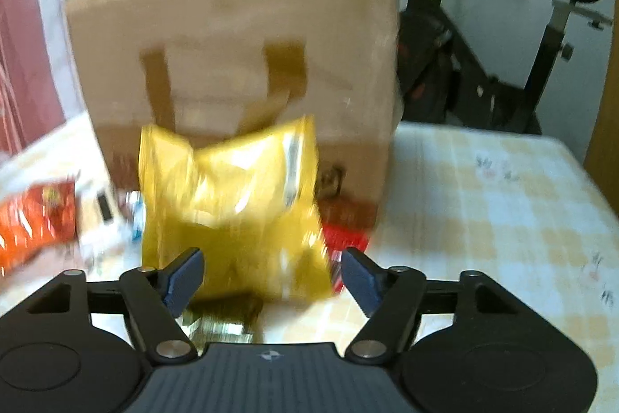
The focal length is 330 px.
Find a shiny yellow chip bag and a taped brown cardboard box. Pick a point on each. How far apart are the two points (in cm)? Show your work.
Shiny yellow chip bag: pixel (229, 198), depth ≈ 18.5 cm
Taped brown cardboard box: pixel (238, 47), depth ≈ 21.6 cm
Gap across the image ≈ 10.1 cm
Depth gap = 21.6 - 18.5 = 3.1 cm
Total distance = √(gap across the image² + depth gap²) = √(10.1² + 3.1²) = 10.6 cm
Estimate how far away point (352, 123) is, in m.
0.222
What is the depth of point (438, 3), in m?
0.999
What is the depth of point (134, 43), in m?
0.242
